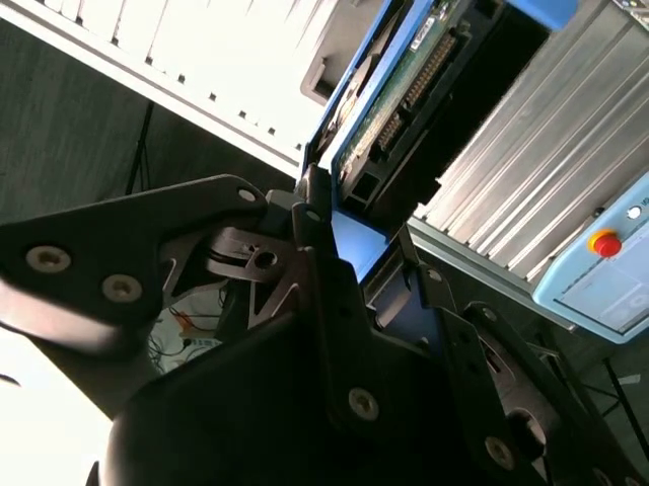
Could you estimate how far the surface at column 360, row 106 is from the camera, in cm? Answer in a sentence.
From the viewpoint of this photo, the surface at column 360, row 106 is 15.5 centimeters away.
Tell me: the surface at column 561, row 328 or the surface at column 276, row 170, which is nearer the camera? Answer in a sentence.
Of the surface at column 561, row 328 and the surface at column 276, row 170, the camera is closer to the surface at column 276, row 170.
closer to camera: the surface at column 58, row 342 or the surface at column 466, row 126? Answer in a sentence.
In the depth comparison of the surface at column 58, row 342 and the surface at column 466, row 126, the closer one is the surface at column 58, row 342.
What depth does the camera see the surface at column 534, row 231 at, in cm? Answer in a sentence.
The camera depth at the surface at column 534, row 231 is 56.9 centimeters.
Estimate depth: the surface at column 149, row 45. Use cm. Answer in a sentence.
Along the camera's viewing axis, the surface at column 149, row 45 is 44.8 centimeters out.
